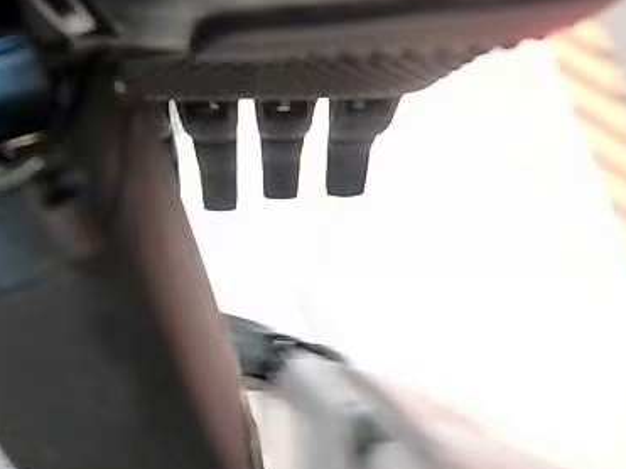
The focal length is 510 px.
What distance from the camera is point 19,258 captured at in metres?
0.050

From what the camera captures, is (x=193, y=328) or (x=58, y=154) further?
(x=193, y=328)

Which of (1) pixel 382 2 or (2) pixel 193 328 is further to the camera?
(2) pixel 193 328

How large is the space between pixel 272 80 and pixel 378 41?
0.66 inches

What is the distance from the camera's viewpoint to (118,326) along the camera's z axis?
0.197 ft

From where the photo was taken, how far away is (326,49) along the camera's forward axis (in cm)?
6.1

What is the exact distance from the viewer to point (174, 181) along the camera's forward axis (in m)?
0.083

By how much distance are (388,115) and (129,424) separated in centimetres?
8.8

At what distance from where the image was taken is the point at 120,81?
59 mm

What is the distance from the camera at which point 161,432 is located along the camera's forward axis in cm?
7.2

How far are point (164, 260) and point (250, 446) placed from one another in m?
0.051

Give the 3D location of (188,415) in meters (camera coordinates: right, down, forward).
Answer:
(-0.019, 0.027, 0.074)

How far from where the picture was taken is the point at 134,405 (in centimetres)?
6.7

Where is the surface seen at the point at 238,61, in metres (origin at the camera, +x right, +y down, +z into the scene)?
(-0.009, -0.021, 0.062)

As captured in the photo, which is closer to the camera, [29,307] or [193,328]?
[29,307]

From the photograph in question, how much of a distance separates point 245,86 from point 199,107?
0.026 meters

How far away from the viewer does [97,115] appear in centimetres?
5.4

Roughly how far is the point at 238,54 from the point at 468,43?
0.027 metres

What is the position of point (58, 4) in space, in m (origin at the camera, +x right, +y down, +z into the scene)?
(-0.025, -0.023, 0.047)

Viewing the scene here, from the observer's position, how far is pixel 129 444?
0.070m

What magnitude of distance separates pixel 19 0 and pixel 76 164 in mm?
16
